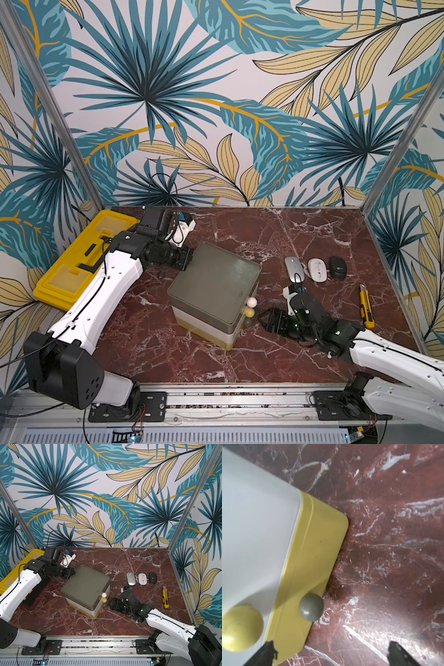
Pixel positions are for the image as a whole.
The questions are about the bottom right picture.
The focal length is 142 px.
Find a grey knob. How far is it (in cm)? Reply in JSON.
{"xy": [311, 606], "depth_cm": 14.8}
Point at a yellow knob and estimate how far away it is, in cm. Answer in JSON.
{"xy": [240, 628], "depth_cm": 9.1}
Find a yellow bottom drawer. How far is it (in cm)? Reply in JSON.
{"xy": [317, 553], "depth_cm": 14.5}
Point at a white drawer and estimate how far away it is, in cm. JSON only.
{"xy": [236, 531], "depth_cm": 8.4}
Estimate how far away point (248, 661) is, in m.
0.074
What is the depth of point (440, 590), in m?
0.118
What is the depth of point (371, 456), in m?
0.153
